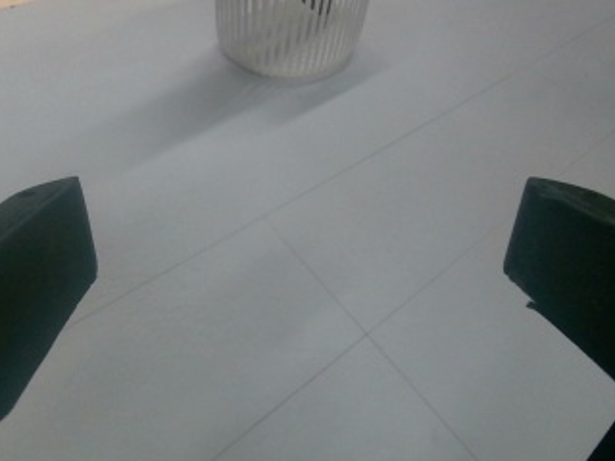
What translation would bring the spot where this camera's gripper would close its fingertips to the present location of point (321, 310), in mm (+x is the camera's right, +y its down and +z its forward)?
(12, 49, 124)

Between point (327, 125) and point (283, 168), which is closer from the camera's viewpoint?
point (283, 168)

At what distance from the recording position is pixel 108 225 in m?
0.24

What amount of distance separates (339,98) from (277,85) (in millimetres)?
50

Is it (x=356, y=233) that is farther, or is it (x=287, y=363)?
(x=356, y=233)

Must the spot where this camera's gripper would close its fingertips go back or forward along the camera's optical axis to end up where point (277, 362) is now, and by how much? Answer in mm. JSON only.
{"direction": "forward", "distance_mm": 104}

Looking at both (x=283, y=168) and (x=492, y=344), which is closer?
(x=492, y=344)

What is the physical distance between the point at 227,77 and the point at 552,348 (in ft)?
0.94

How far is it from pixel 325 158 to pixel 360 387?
155mm

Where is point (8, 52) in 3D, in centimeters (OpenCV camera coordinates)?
(-23.2, -13.8, 30.3)

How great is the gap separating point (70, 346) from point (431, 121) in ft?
0.96

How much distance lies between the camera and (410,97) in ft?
1.14

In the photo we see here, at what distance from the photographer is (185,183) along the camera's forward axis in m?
0.26

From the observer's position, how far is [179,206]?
25.3 cm

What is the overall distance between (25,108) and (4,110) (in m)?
0.01

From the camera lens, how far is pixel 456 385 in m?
0.22

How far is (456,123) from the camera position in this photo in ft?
1.11

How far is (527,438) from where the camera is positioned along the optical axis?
0.21 metres

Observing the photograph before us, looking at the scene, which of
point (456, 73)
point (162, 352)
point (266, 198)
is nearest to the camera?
point (162, 352)

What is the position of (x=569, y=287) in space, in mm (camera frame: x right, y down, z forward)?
(47, 10, 79)

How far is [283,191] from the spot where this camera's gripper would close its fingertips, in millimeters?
168

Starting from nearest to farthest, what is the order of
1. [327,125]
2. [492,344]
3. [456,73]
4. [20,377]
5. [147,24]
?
[20,377], [492,344], [327,125], [147,24], [456,73]

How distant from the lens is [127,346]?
20.2 cm

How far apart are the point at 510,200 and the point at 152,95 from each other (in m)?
0.27

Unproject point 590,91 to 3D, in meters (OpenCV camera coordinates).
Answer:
(0.252, -0.125, 0.393)

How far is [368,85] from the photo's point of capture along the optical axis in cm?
34.8

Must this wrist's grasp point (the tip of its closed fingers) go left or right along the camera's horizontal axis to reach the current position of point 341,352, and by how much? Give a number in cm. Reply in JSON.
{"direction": "right", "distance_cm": 2.1}
